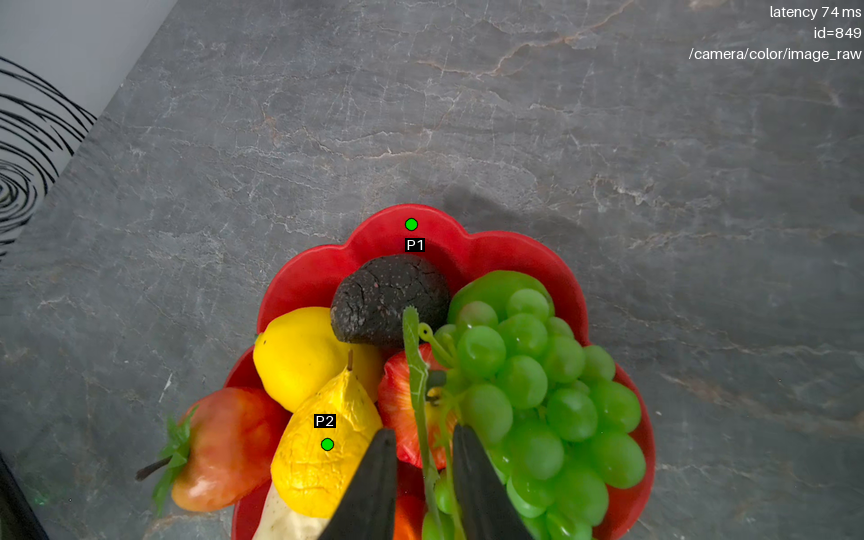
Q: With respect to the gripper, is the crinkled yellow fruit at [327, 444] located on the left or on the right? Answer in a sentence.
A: From the hand's current position, the crinkled yellow fruit at [327, 444] is to the left.
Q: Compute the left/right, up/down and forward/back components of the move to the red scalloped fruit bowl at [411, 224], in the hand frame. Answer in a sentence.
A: In the tool frame, the red scalloped fruit bowl at [411, 224] is offset from the fingertips by 0.5 cm left, 1.9 cm up and 13.8 cm forward.
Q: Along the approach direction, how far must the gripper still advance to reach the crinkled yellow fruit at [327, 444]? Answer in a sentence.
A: The gripper's remaining advance to be level with the crinkled yellow fruit at [327, 444] is 2.6 cm.
